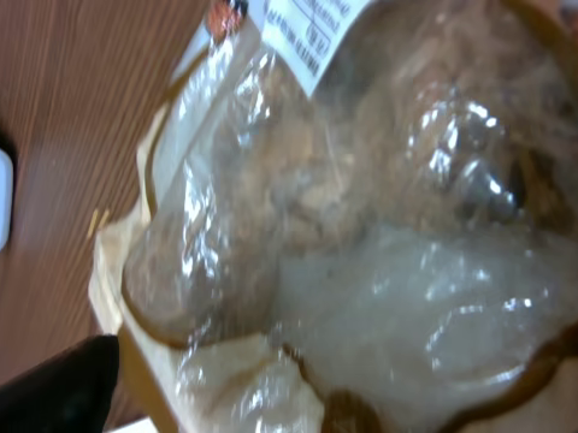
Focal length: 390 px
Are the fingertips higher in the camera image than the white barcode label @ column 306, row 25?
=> no
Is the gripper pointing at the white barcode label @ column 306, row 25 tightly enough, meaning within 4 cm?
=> no
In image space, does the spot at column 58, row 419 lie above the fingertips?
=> no
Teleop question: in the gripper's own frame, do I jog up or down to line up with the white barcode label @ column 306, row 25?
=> up
